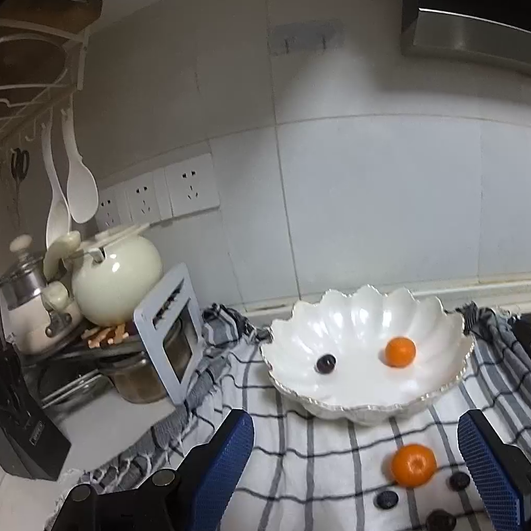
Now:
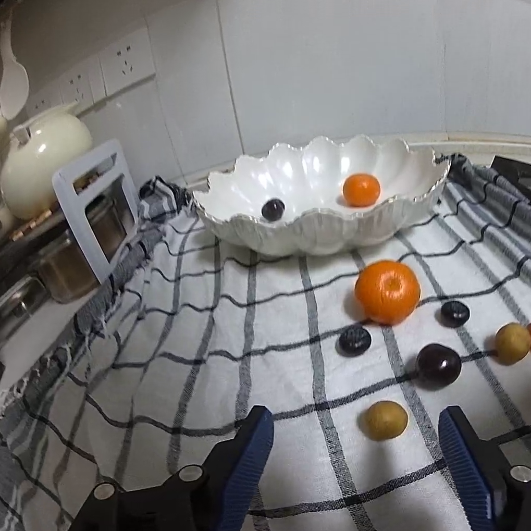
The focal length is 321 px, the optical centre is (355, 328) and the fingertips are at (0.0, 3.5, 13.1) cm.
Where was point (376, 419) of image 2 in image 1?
out of view
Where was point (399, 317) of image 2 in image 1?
[420, 484]
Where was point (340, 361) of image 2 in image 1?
[375, 513]
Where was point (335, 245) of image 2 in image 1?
[378, 421]
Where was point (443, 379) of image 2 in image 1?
out of view
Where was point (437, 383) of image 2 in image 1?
out of view
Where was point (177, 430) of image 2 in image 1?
out of view
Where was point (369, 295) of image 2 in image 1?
[399, 469]
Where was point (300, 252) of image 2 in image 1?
[350, 420]
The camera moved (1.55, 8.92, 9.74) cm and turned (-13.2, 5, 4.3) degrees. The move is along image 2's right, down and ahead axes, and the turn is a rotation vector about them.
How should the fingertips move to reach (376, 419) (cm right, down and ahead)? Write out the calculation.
In image 1: out of view, so can't triangulate
Depth by eye: about 16.5 cm
Right of the camera = (x - centre x) * depth / focal length = (376 - 355) * 16.5 / 321 = 1.1 cm
Down from the camera = (y - centre y) * depth / focal length = (419 - 328) * 16.5 / 321 = 4.7 cm
Offset = (right, down, depth) - fingertips = (1.1, 4.7, 16.5) - (0.0, 3.5, 13.1) = (1.1, 1.2, 3.4) cm
Would the fingertips close on that exact spot? no
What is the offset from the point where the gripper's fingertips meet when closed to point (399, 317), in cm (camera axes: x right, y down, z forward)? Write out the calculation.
In image 1: (420, 484)
Lens distortion: too large to triangulate
Depth by eye: about 22.1 cm
Right of the camera = (x - centre x) * depth / focal length = (399 - 355) * 22.1 / 321 = 3.0 cm
Down from the camera = (y - centre y) * depth / focal length = (317 - 328) * 22.1 / 321 = -0.8 cm
Offset = (right, down, depth) - fingertips = (3.0, -0.8, 22.1) - (0.0, 3.5, 13.1) = (3.0, -4.3, 9.0) cm
Would the fingertips close on that exact spot? no
